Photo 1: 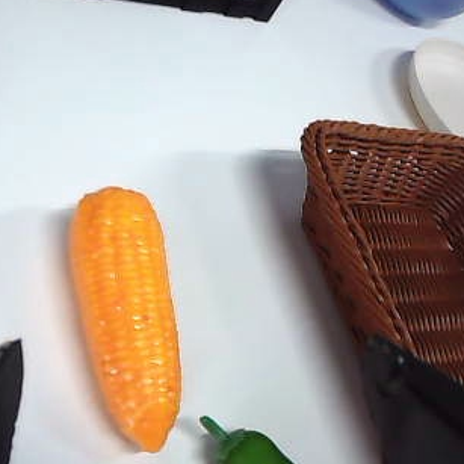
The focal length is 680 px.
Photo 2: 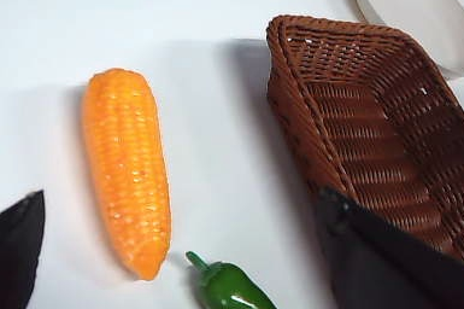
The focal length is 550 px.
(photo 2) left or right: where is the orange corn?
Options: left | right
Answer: left
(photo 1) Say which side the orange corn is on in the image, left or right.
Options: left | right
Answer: left
